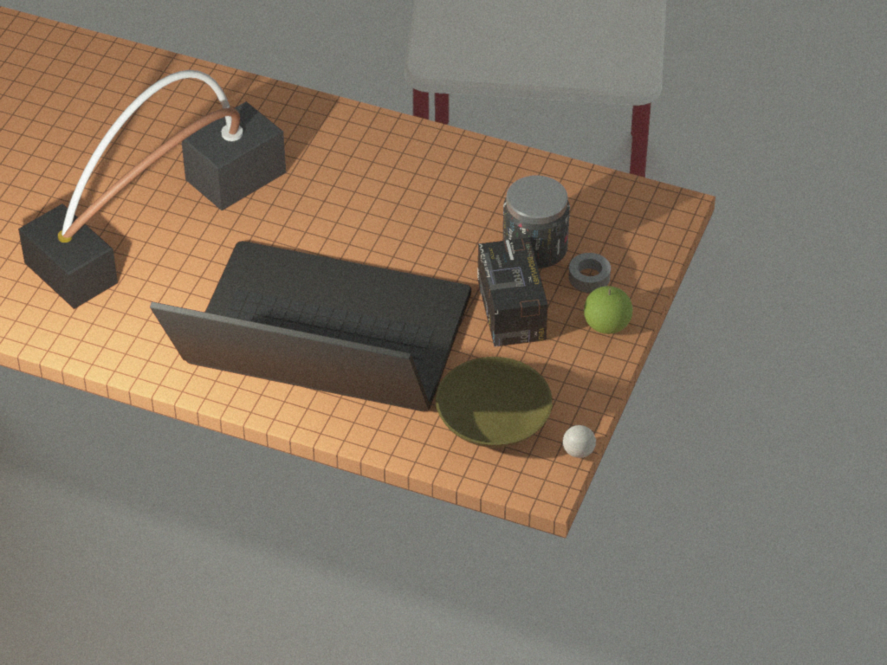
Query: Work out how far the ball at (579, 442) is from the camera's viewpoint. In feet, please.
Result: about 9.9 feet
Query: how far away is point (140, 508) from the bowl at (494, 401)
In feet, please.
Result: about 4.1 feet
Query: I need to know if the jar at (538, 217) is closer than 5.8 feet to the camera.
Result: no
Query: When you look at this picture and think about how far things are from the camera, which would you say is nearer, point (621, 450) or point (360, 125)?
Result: point (360, 125)
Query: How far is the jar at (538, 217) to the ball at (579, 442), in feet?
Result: about 1.1 feet
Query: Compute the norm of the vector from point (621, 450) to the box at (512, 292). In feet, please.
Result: about 3.9 feet
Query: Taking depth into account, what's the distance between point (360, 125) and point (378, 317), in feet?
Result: about 1.2 feet
